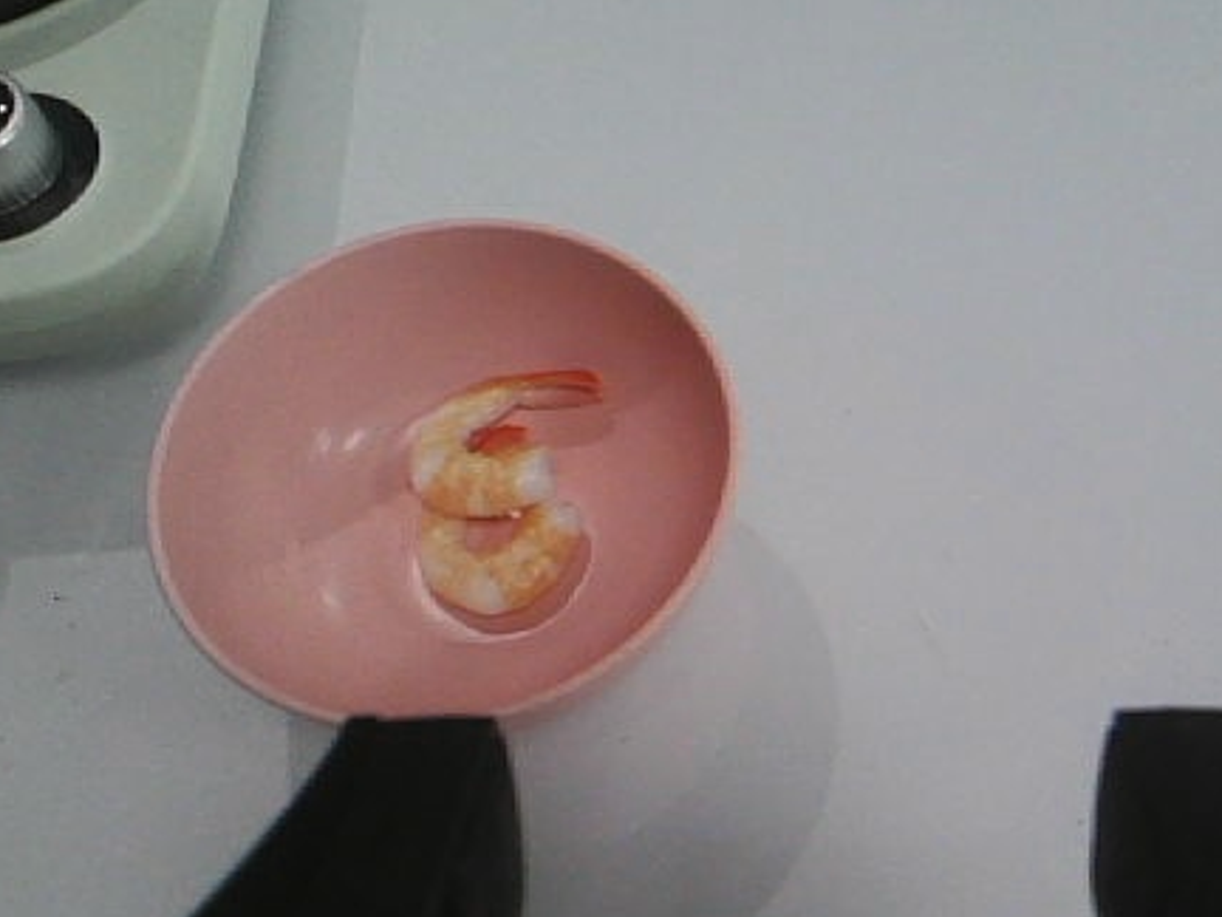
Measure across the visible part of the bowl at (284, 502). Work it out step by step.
Actual size ≈ 13.1 cm
Opposite edges: (150, 479), (733, 459)
Apparent size = √((733 − 150)² + (479 − 459)²) = 583 px
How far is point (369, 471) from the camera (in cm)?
36.4
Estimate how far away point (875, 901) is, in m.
0.329
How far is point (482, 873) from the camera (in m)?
0.108
